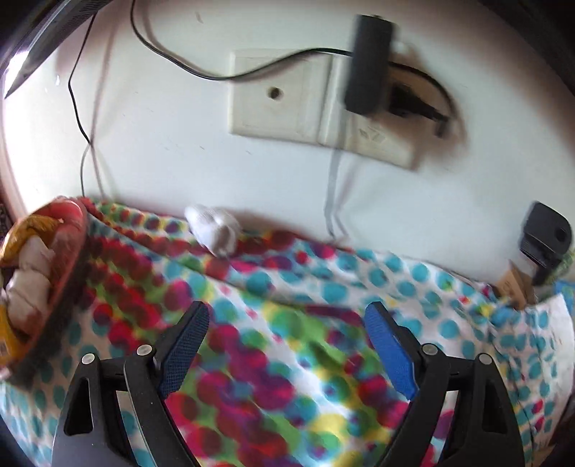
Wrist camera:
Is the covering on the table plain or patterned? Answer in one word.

Patterned

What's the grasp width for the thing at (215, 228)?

Approximately 4.1 centimetres.

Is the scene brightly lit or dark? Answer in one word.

Bright

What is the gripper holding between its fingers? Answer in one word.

Nothing

